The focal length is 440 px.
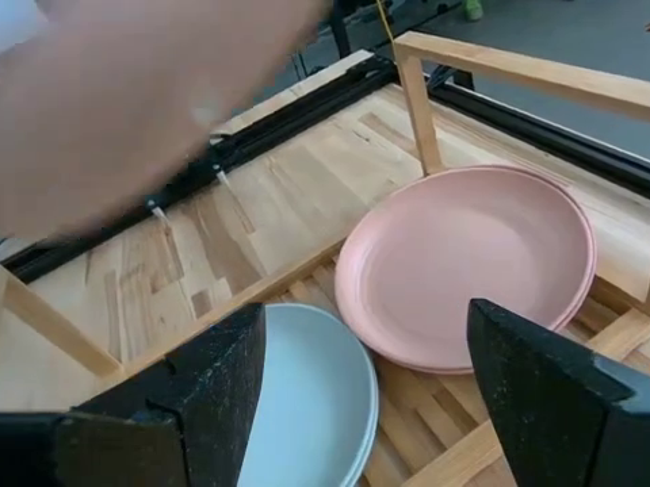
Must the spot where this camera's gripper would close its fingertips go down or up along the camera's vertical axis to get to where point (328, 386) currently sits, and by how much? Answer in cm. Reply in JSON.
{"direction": "down", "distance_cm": 9.1}

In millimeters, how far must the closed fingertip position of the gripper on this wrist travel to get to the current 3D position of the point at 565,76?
219

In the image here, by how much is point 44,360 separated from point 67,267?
32.8 centimetres

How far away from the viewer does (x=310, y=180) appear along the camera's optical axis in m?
0.58

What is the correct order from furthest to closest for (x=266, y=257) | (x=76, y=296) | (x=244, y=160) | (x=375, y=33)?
(x=375, y=33) → (x=244, y=160) → (x=76, y=296) → (x=266, y=257)

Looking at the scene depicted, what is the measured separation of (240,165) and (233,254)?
20.7 centimetres

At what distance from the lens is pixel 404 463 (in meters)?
0.29

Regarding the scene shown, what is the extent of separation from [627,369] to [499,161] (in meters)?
0.45

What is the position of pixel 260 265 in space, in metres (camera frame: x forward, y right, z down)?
(0.490, -0.072, 0.025)

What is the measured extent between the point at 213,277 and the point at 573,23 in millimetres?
2957

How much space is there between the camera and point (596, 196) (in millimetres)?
399

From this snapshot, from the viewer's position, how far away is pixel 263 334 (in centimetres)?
10.0

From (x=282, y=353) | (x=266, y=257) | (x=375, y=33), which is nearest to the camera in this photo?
(x=282, y=353)

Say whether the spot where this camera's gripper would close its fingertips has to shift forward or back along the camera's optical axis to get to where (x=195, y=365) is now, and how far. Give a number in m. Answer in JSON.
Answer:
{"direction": "back", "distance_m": 0.038}

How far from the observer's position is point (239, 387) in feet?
0.27

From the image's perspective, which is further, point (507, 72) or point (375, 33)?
point (375, 33)

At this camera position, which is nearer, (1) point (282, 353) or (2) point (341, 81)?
(1) point (282, 353)

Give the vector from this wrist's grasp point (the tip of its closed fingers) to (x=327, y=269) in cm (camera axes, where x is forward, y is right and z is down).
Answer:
(33.3, -0.9, 0.8)

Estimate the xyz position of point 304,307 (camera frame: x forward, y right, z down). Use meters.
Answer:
(0.357, -0.017, 0.052)

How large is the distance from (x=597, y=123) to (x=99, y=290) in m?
1.91

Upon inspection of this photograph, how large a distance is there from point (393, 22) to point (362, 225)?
3.34 metres

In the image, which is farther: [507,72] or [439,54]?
[439,54]

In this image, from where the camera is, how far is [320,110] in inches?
27.59

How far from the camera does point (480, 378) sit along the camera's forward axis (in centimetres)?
9.8

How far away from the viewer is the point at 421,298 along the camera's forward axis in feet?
1.15

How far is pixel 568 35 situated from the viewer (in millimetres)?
2498

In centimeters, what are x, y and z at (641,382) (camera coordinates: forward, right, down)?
(6.5, 4.7, 2.1)
